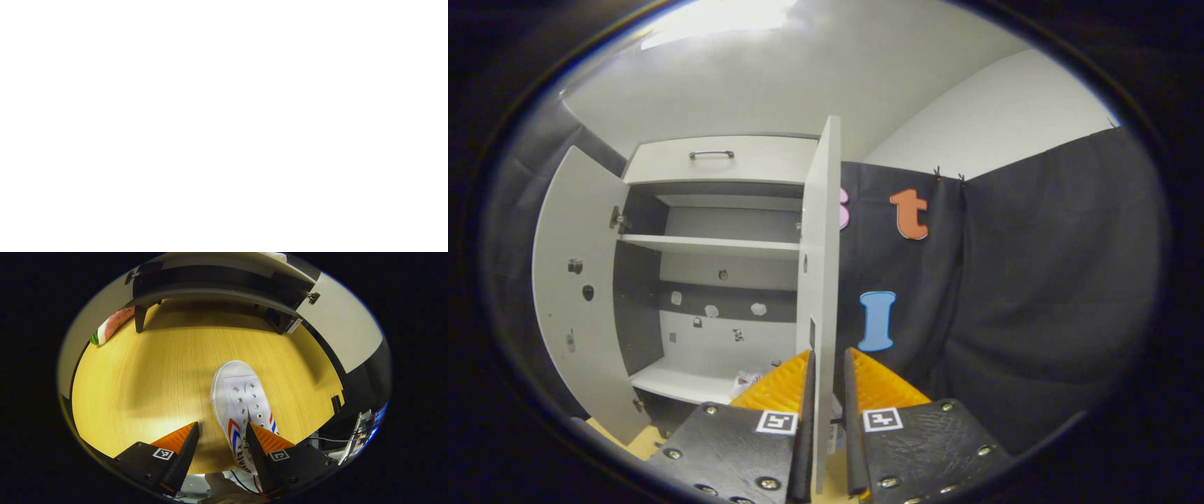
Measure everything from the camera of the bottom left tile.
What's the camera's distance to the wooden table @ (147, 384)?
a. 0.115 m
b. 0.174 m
b
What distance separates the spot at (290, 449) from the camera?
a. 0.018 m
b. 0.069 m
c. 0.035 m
b
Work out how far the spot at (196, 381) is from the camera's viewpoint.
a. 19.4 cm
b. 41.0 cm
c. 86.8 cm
a
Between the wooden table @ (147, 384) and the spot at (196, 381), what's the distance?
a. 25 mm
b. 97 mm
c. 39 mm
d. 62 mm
b
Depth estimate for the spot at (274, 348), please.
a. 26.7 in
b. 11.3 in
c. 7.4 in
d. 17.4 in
b
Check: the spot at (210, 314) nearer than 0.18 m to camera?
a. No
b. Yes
a
